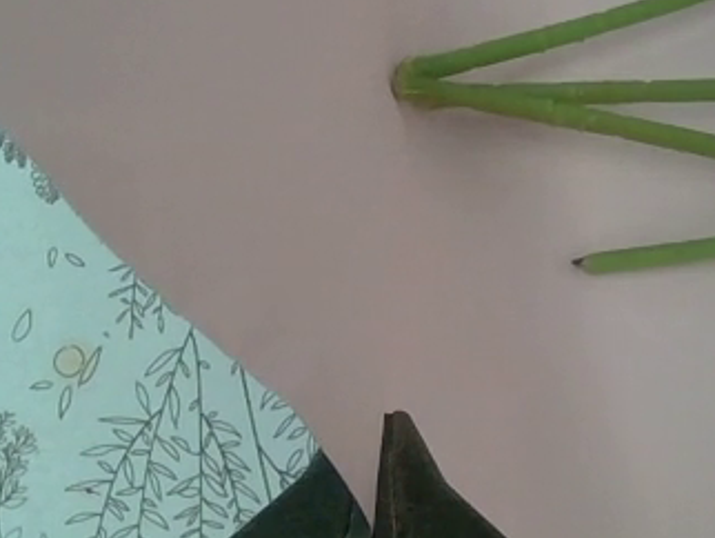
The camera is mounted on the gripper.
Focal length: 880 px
Prompt: At what distance from the camera does point (667,427) appear, in mm? No need to be exact.
Response: 205 millimetres

Prompt: What's the distance to point (185,487) from the camera position, in mm? No need to be exact.
Response: 202 millimetres

Prompt: Out of point (403,465) and point (63,383), which one is the farther away?
Response: point (63,383)

Prompt: Tell me the distance from the viewpoint to point (562,183). (in mm) No need to be exact.
Response: 217 millimetres

